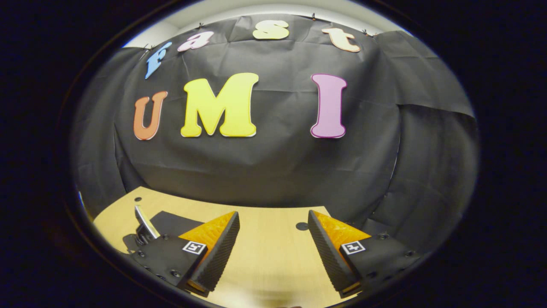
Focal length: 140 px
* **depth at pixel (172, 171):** 55 centimeters.
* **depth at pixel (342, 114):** 52 centimeters.
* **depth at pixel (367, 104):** 52 centimeters.
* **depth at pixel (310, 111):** 51 centimeters.
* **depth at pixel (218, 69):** 48 centimeters.
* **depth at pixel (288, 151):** 55 centimeters.
